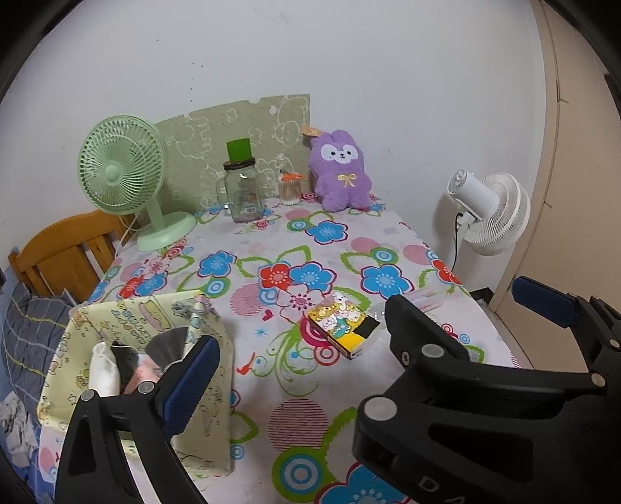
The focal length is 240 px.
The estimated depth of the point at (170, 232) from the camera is 487 mm.
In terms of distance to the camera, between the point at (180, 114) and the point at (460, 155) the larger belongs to the point at (460, 155).
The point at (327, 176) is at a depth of 521 mm.
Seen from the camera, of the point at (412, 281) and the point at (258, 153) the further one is the point at (258, 153).
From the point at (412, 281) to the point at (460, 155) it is 630 mm.
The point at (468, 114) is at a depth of 552 mm.
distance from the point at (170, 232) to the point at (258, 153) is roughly 303 mm
